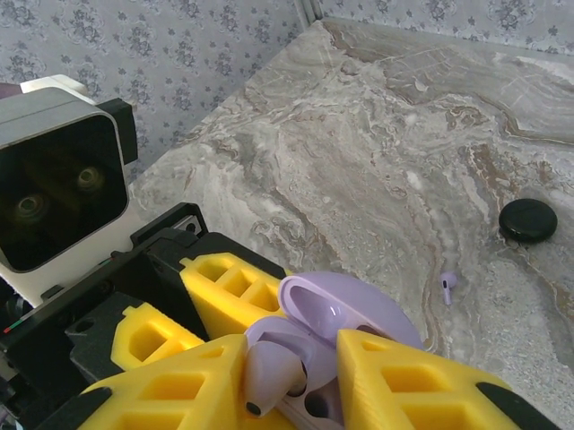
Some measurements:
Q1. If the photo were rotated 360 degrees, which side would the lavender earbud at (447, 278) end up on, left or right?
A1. right

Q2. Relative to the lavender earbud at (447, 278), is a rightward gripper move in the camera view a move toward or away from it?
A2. toward

